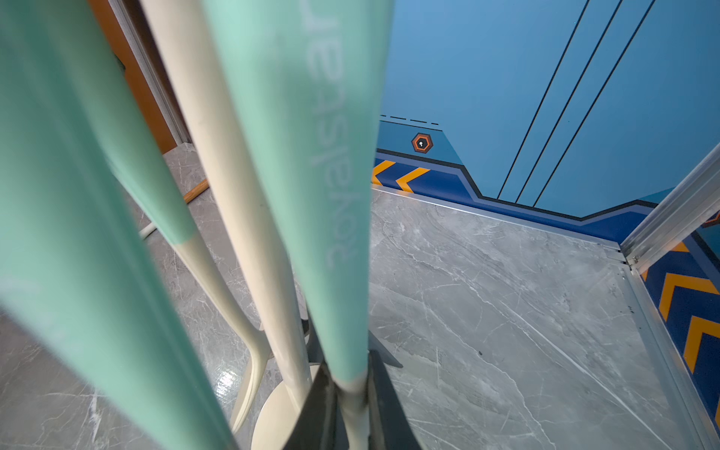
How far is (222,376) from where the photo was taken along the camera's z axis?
337mm

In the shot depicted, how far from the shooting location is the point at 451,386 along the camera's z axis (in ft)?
1.08

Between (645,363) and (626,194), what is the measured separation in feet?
0.95

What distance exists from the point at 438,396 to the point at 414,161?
439mm

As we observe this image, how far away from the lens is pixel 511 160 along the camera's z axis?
0.52 meters

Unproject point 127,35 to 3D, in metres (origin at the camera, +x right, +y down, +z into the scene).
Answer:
(-0.578, -0.442, 0.648)

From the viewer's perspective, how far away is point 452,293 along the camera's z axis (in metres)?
0.42

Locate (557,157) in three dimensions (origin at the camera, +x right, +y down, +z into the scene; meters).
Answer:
(0.396, -0.112, 0.486)

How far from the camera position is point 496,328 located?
1.258ft

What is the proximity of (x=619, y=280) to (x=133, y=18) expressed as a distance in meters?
1.19

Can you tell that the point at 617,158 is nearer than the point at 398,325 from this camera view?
No

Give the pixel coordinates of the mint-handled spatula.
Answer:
(330, 156)

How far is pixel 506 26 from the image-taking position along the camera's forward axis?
40.2 cm

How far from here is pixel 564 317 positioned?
39.8cm

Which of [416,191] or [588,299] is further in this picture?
[416,191]

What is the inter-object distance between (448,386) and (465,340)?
0.227ft

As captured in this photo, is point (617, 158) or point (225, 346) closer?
point (225, 346)

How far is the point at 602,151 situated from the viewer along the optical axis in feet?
1.49
